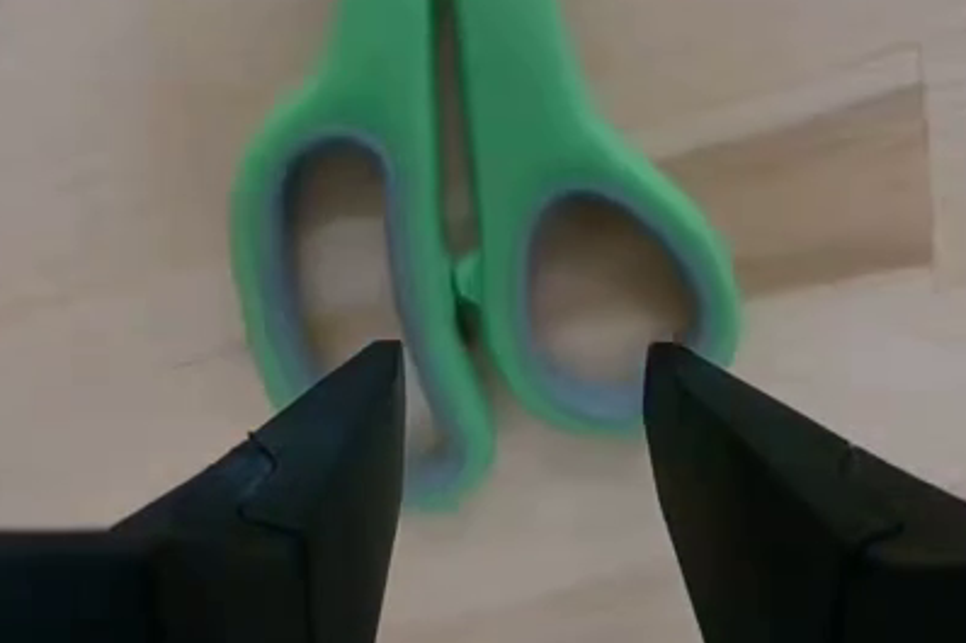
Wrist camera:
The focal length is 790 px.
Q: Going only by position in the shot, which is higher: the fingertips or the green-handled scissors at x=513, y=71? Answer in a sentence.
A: In the shot, the green-handled scissors at x=513, y=71 appears higher than the fingertips.
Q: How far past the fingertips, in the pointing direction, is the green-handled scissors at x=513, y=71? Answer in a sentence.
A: Along where the gripper points, the separation between its tips and the green-handled scissors at x=513, y=71 is 0.010 m.
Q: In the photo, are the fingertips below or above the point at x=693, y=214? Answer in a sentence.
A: The fingertips appear below the point at x=693, y=214 in the photo.
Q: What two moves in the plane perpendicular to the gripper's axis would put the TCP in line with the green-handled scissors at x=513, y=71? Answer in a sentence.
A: The in-plane displacement from the gripper axis to the green-handled scissors at x=513, y=71 amounts to 0.004 m left and 0.041 m up.
